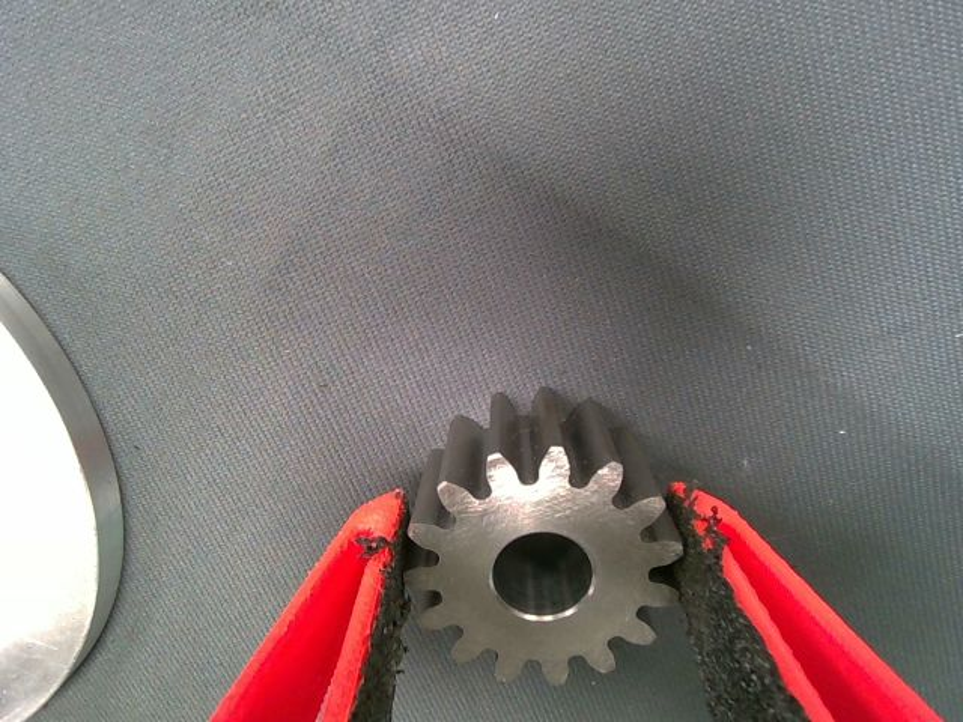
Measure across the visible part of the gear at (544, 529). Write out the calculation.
True span ~ 4.1 cm
Edges: (537, 661), (553, 391)
Span in pixels = sqrt((553 - 537)**2 + (661 - 391)**2) = 270 px
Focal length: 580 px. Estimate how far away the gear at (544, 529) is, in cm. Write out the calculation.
Distance = focal length * true span / span in pixels = 580 * 4.1 / 270 = 8.8 cm
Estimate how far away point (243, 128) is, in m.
0.089
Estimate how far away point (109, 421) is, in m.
0.104
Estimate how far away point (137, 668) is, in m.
0.121
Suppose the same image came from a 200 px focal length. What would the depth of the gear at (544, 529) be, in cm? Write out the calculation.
Distance = focal length * true span / span in pixels = 200 * 4.1 / 270 = 3.0 cm
